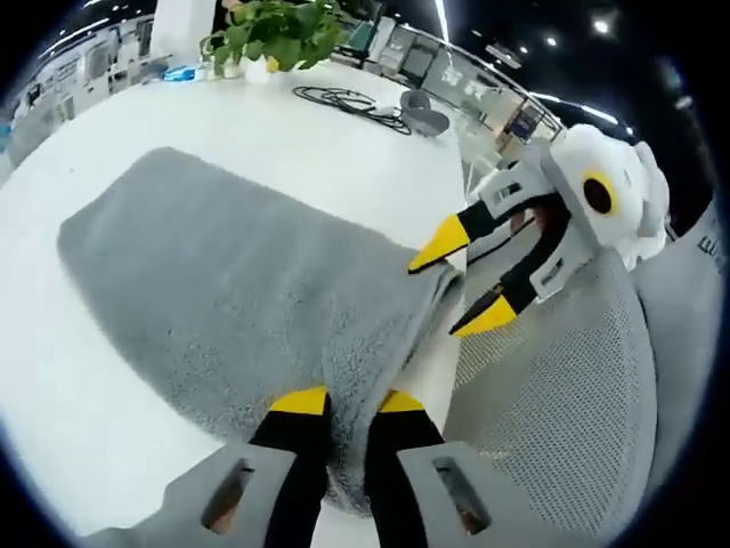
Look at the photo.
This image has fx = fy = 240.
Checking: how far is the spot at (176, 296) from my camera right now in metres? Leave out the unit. 0.125
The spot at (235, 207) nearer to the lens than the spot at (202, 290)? No
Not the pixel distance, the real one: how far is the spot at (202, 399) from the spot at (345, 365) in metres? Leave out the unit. 0.082
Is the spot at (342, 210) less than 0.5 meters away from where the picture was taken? Yes
